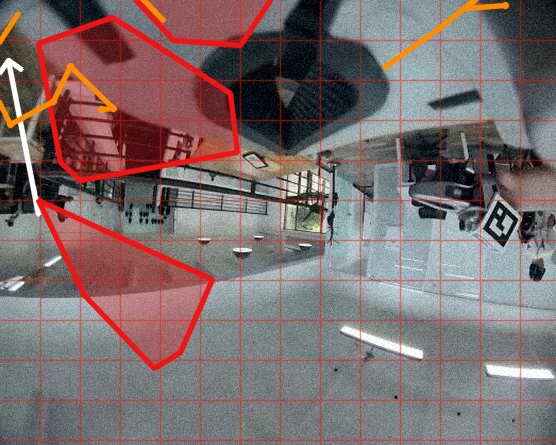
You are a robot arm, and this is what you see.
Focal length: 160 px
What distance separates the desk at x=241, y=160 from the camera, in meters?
About 1.52m
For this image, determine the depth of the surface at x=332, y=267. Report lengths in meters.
About 3.58m
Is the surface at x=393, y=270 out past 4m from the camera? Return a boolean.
False
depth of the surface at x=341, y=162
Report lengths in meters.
About 3.20m
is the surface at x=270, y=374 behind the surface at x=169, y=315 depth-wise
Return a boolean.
True
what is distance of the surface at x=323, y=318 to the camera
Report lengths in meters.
About 3.54m
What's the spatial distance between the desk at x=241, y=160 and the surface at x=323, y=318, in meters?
About 3.95m
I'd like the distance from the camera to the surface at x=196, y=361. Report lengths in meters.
About 1.69m
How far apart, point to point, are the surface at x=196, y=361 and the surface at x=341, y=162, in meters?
About 4.41m
